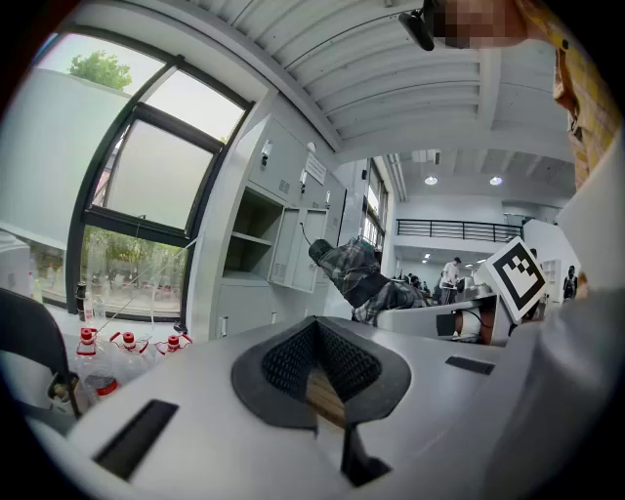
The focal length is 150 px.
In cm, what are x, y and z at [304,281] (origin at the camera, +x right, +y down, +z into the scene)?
(-4.4, 16.4, 71.2)

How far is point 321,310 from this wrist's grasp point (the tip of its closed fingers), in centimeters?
119.7

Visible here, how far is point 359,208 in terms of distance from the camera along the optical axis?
177.3cm

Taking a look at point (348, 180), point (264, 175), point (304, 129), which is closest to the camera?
point (264, 175)

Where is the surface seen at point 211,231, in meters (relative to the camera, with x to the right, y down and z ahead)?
(-0.563, -0.091, 0.721)

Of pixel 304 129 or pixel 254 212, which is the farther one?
pixel 304 129

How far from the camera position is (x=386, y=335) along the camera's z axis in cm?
7.0

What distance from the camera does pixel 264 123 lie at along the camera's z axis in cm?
65.7

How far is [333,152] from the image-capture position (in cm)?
200.5

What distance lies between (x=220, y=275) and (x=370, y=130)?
2.39 m

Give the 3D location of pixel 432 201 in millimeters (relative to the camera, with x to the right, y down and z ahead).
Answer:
(4898, -1928, 4966)

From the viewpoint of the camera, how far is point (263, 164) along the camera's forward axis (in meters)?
0.67

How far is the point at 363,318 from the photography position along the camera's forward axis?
0.501ft

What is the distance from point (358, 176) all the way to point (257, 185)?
2710 millimetres

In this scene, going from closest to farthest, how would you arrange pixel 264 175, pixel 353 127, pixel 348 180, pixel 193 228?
1. pixel 264 175
2. pixel 193 228
3. pixel 353 127
4. pixel 348 180

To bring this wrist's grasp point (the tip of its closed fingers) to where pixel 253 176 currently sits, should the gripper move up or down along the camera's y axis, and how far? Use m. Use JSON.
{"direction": "up", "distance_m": 0.400}

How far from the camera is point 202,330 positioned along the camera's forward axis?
0.57m

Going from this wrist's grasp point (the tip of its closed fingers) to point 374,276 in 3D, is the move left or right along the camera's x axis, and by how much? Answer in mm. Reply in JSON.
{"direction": "right", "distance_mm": 68}

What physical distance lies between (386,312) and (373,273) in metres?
0.05

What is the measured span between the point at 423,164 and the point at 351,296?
21.463ft

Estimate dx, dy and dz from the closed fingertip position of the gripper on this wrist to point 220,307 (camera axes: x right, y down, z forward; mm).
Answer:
(-420, 208, 456)

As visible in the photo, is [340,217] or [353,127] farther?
[353,127]

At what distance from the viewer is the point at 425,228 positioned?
16.561 ft

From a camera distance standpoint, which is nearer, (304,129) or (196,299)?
(196,299)

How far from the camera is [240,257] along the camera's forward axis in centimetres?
103.9

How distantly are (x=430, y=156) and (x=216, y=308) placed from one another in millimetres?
6580

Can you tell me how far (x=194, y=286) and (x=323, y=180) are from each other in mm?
1172
